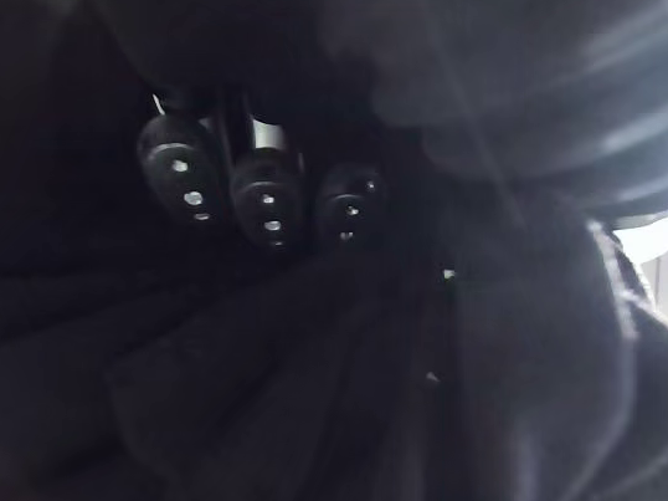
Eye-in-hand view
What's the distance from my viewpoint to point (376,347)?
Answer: Point (376,347) is at a depth of 7.1 centimetres.
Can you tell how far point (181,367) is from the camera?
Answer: Seen from the camera, point (181,367) lies at a depth of 8.5 centimetres.
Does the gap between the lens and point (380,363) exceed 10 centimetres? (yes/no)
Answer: no
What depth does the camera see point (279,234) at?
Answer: Relative to the camera, point (279,234) sits at a depth of 10.2 centimetres.
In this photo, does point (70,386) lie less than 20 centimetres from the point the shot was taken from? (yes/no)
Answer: yes
